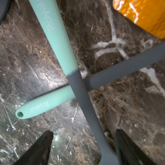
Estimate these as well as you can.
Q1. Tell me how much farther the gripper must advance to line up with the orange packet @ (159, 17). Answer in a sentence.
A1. The gripper's remaining advance to be level with the orange packet @ (159, 17) is 24 mm.

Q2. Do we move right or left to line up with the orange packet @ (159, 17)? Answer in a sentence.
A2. Horizontally, the orange packet @ (159, 17) is offset from the gripper to the right.

